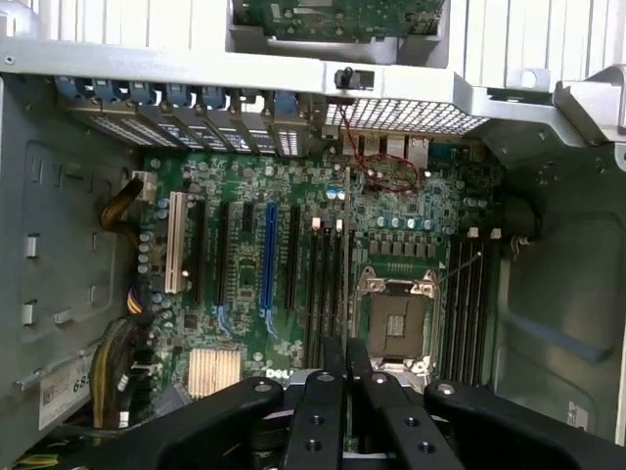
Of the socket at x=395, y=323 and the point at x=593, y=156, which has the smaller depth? The point at x=593, y=156
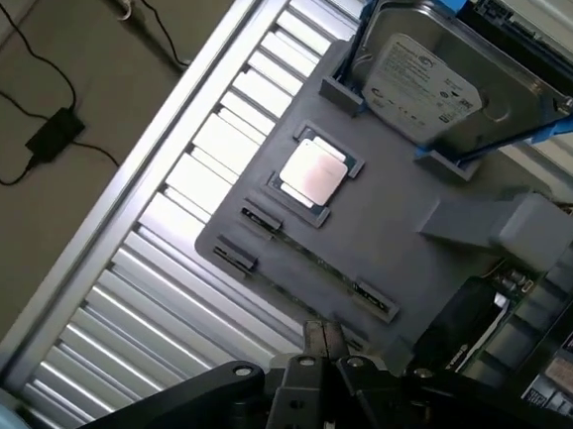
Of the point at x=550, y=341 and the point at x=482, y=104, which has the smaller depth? The point at x=482, y=104
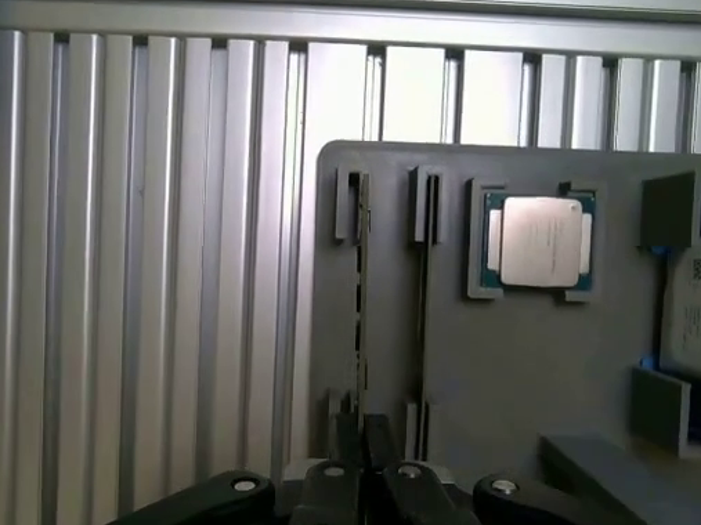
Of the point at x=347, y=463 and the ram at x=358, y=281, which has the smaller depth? The point at x=347, y=463
